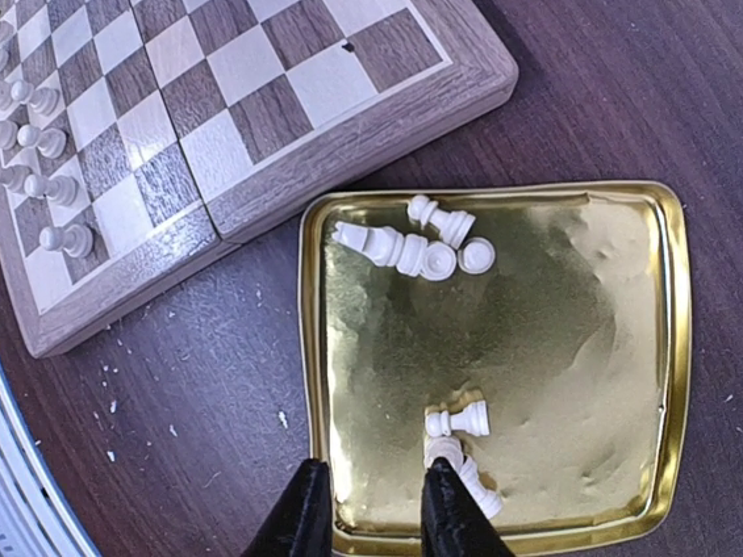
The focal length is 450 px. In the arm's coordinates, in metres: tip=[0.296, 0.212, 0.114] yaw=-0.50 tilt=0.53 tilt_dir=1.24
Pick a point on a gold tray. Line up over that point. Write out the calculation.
Gold tray: pixel (570, 336)
Spot straight below the gripper: (397, 383)
Gap right in the picture ≈ 0.079 m
Gap up in the picture ≈ 0.018 m
Picture right, in the arm's axes = (cos(yaw), sin(yaw)) = (cos(-0.50), sin(-0.50)) = (0.878, -0.479)
Picture up, in the arm's axes = (-sin(yaw), cos(yaw)) = (0.479, 0.878)
Move = gap right * picture right + gap up * picture up = 0.079 * (0.878, -0.479) + 0.018 * (0.479, 0.878) = (0.078, -0.022) m
Target = tip + move = (0.296, 0.212) + (0.078, -0.022) = (0.374, 0.190) m
Length of the move = sqrt(0.078^2 + (-0.022)^2) = 0.081 m
Lined up before the move (within 0.02 m)? 0.081 >= 0.02, so no
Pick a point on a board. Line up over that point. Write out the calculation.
Board: pixel (239, 70)
Spot straight below the gripper: (397, 383)
Gap right in the picture ≈ -0.065 m
Gap up in the picture ≈ 0.140 m
Picture right, in the arm's axes = (cos(yaw), sin(yaw)) = (cos(-0.50), sin(-0.50)) = (0.878, -0.479)
Picture up, in the arm's axes = (-sin(yaw), cos(yaw)) = (0.479, 0.878)
Move = gap right * picture right + gap up * picture up = -0.065 * (0.878, -0.479) + 0.140 * (0.479, 0.878) = (0.010, 0.154) m
Target = tip + move = (0.296, 0.212) + (0.010, 0.154) = (0.306, 0.366) m
Length of the move = sqrt(0.010^2 + 0.154^2) = 0.154 m
Lined up before the move (within 0.02 m)? 0.154 >= 0.02, so no
